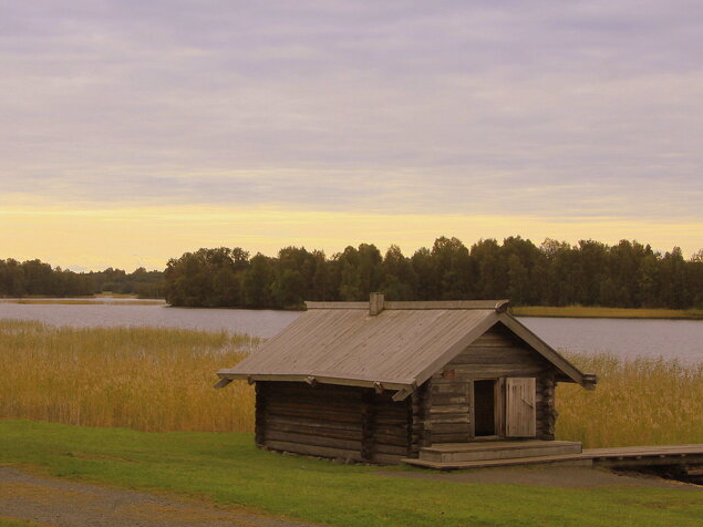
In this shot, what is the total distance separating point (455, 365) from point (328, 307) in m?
4.80

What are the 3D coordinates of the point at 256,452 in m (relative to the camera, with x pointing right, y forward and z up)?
(-2.02, 22.98, -3.97)

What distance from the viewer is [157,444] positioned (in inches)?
903

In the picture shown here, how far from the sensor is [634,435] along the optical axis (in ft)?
87.4

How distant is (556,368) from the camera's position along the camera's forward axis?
22.5 metres

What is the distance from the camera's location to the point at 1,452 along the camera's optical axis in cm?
1890

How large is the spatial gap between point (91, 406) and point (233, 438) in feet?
15.8

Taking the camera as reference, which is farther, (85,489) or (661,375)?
(661,375)

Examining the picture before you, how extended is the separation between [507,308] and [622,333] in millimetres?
61658

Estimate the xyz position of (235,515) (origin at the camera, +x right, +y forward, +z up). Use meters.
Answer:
(-1.56, 14.58, -3.35)

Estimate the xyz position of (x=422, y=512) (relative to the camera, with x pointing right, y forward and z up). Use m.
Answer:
(0.93, 14.91, -3.33)

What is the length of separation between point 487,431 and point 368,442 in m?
3.96

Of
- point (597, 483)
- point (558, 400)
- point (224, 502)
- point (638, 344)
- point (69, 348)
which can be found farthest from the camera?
point (638, 344)

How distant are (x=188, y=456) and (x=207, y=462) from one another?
1.04 metres

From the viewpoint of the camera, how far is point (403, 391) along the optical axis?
19.8 m

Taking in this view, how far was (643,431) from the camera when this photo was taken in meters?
26.8

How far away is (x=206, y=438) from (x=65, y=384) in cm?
737

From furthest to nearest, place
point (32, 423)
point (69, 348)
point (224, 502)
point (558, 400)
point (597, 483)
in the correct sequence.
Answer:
point (69, 348) > point (558, 400) > point (32, 423) > point (597, 483) > point (224, 502)

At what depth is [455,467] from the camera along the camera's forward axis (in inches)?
798

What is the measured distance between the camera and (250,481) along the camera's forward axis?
17.5 metres

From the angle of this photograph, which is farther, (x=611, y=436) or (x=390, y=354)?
(x=611, y=436)

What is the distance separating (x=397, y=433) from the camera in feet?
68.9
